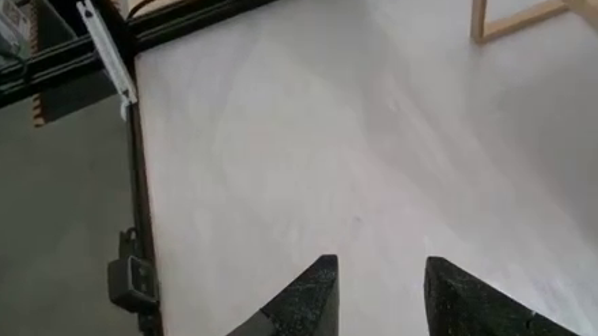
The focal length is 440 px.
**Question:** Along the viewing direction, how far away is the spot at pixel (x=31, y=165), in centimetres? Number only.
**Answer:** 222.7

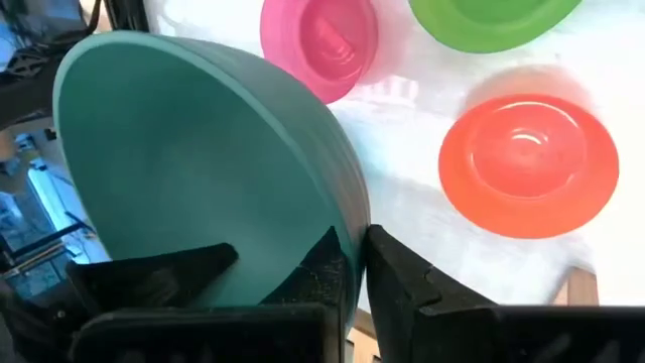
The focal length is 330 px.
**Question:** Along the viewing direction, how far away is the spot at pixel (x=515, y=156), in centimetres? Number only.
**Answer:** 27.9

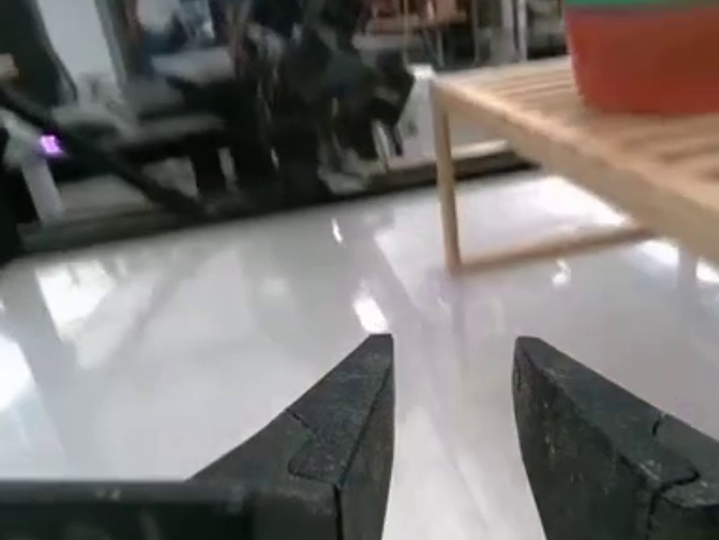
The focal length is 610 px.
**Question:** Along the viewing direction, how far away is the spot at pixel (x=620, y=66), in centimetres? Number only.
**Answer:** 28.1

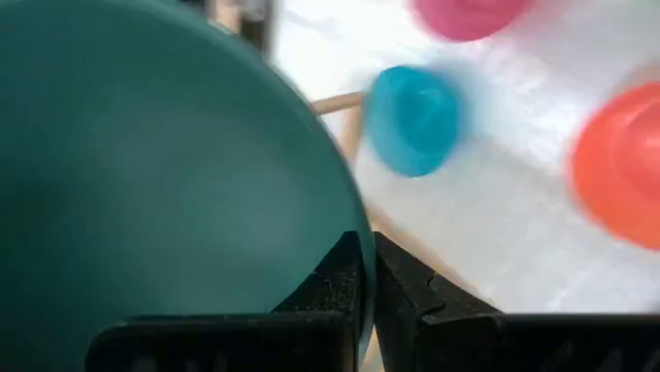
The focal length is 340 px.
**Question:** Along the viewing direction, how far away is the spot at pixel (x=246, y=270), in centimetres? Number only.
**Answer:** 14.4

